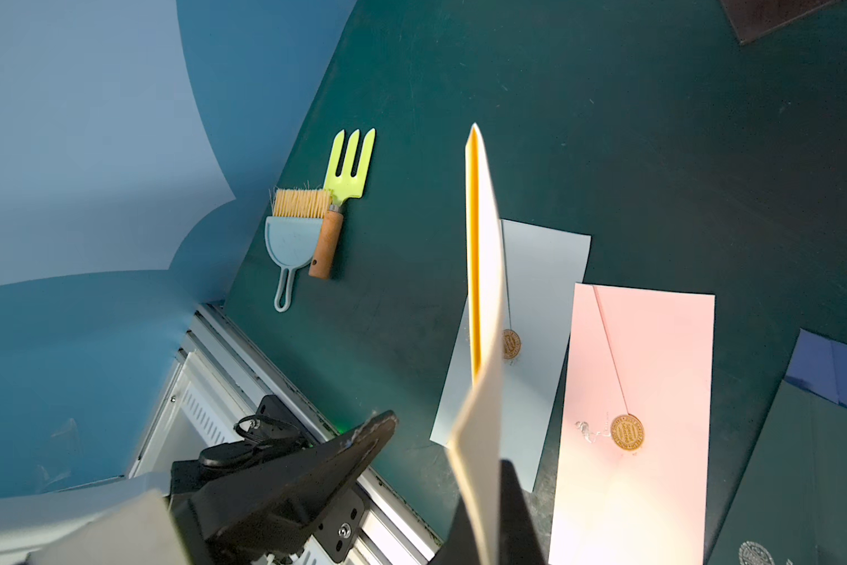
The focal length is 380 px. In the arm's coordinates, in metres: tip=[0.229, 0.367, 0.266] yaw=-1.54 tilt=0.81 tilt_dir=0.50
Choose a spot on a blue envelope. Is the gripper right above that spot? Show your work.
Blue envelope: pixel (545, 282)
Where the gripper would land: (608, 407)
Error right in the picture ≈ -0.050 m
Error up in the picture ≈ 0.104 m
Picture right, in the arm's axes = (cos(yaw), sin(yaw)) = (cos(-1.54), sin(-1.54)) = (0.031, -1.000)
Picture up, in the arm's axes = (-sin(yaw), cos(yaw)) = (1.000, 0.031)
Move = error right · picture right + error up · picture up = -0.050 · (0.031, -1.000) + 0.104 · (1.000, 0.031) = (0.102, 0.053) m
Target = tip + move = (0.229, 0.367) + (0.102, 0.053) = (0.331, 0.420) m
Distance to move = √(0.102² + 0.053²) = 0.115 m
Lined up (within 0.02 m)? 0.115 ≥ 0.02, so no
